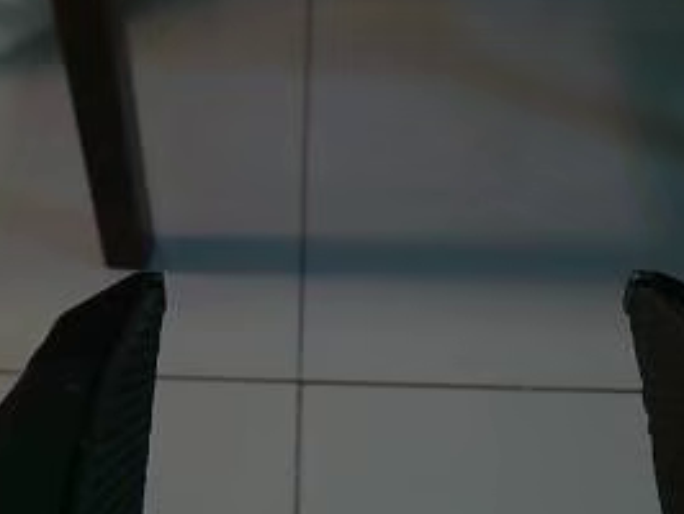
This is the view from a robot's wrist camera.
Camera-to-surface at (585, 191) range? Use a full sentence.
Answer:
The range from the camera to the surface at (585, 191) is 102.4 centimetres.
Camera-to-surface at (111, 178) range? Use a full sentence.
Answer:
The range from the camera to the surface at (111, 178) is 84.0 centimetres.
Camera-to-surface at (168, 224) range? Use a full sentence.
Answer:
The range from the camera to the surface at (168, 224) is 97.4 centimetres.
Camera-to-surface at (407, 445) range? Use a full sentence.
Answer:
The range from the camera to the surface at (407, 445) is 85.8 centimetres.
Camera-to-surface at (664, 327) range? Use a full sentence.
Answer:
The range from the camera to the surface at (664, 327) is 10.3 centimetres.
Camera-to-surface at (268, 389) range? Use a full sentence.
Answer:
The range from the camera to the surface at (268, 389) is 88.0 centimetres.
How far is the surface at (369, 389) from me, looking through this camera? Use a full sentence.
Answer:
The camera is separated from the surface at (369, 389) by 88.5 centimetres.
